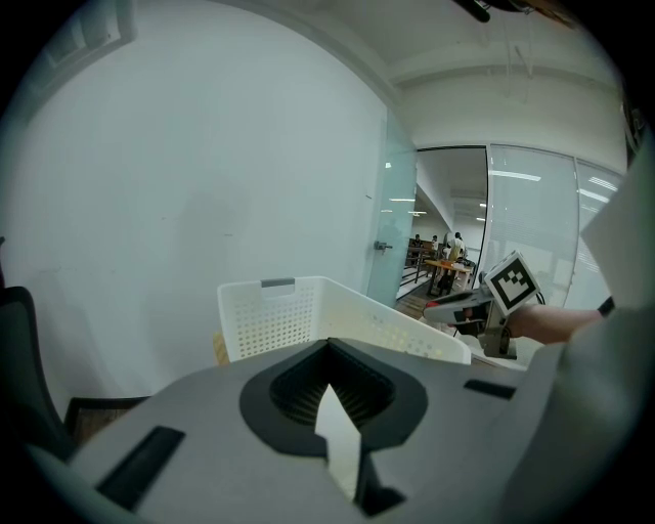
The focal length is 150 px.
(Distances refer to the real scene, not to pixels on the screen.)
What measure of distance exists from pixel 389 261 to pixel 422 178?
1.875 meters

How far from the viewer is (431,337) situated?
206 mm

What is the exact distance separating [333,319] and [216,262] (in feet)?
1.931

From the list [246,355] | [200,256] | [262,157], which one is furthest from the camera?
[262,157]

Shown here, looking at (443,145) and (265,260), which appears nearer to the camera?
(265,260)

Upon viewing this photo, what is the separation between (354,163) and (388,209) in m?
0.544

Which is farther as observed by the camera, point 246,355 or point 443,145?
point 443,145

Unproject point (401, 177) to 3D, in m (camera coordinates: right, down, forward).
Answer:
(0.770, -0.887, 1.399)

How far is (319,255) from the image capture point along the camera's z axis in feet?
3.332

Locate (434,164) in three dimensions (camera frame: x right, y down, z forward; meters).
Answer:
(1.863, -1.721, 2.110)

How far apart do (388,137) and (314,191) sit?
1001mm

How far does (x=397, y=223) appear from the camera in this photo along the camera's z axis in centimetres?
150.8

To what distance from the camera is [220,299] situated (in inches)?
8.13

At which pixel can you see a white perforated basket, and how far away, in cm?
[269, 319], 33.0 cm

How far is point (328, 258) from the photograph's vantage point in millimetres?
1070

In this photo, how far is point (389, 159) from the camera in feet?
3.955

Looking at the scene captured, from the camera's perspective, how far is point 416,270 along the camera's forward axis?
407.0 centimetres

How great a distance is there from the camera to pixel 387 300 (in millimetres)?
1761
